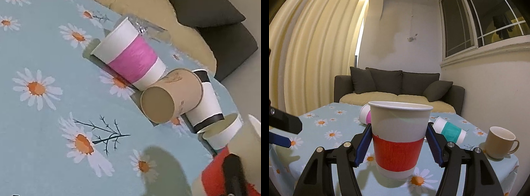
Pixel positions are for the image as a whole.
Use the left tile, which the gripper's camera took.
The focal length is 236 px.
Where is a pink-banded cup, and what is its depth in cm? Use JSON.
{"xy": [133, 57], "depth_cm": 29.8}
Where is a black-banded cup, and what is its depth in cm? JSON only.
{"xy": [207, 103], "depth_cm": 35.5}
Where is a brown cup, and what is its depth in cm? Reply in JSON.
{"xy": [171, 101], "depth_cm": 28.7}
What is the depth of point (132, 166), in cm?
25.0
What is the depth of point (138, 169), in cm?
25.3
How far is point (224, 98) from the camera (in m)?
0.61
